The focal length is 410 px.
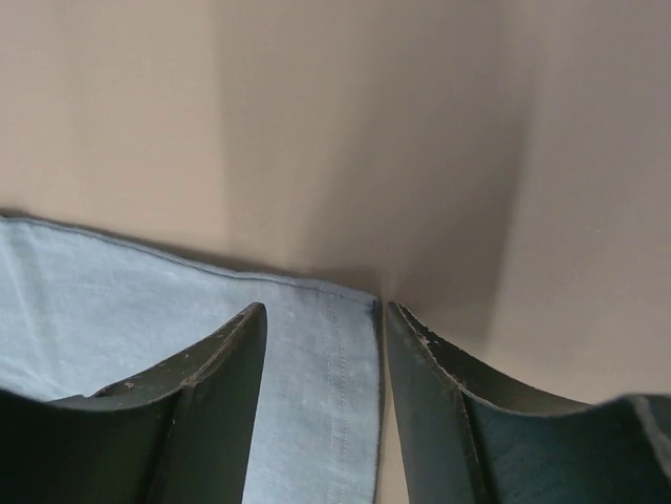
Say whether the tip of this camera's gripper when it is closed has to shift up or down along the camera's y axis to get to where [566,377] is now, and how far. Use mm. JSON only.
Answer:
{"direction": "down", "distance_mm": 21}

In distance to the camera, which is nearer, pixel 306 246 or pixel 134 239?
pixel 306 246

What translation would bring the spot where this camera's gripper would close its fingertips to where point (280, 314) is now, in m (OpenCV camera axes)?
(-0.019, 0.004, 0.021)

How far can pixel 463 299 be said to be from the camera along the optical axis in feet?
0.47

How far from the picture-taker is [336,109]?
0.447 feet

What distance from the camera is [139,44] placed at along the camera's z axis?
0.503ft

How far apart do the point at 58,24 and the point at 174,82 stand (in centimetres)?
5.8

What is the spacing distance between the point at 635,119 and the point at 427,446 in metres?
0.10

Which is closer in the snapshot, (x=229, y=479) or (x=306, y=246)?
(x=229, y=479)

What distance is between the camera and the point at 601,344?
0.431 feet

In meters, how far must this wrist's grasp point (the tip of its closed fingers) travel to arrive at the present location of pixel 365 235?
0.03

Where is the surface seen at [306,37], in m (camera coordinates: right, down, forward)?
(-0.009, -0.070, 0.132)

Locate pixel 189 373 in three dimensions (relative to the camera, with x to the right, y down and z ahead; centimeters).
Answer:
(-3.0, 2.4, 8.4)

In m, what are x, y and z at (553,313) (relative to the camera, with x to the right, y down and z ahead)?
(0.071, 0.019, 0.133)

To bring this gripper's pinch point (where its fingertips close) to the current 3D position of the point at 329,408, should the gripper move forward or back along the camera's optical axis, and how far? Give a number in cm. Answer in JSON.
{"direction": "forward", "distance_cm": 2.8}

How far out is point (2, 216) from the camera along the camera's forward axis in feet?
0.70

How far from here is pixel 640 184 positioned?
0.374ft

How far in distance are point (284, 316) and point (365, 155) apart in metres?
0.07

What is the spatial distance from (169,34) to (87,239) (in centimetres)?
10.5

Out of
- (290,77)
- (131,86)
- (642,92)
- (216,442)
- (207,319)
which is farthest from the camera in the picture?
(207,319)

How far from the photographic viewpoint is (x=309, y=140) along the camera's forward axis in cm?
14.2

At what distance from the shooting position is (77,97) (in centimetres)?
17.1

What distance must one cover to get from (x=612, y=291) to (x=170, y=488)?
0.13 meters

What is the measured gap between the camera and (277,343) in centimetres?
17.6

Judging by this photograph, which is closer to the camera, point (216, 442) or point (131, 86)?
point (216, 442)

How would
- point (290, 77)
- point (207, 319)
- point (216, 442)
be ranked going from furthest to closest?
point (207, 319), point (290, 77), point (216, 442)
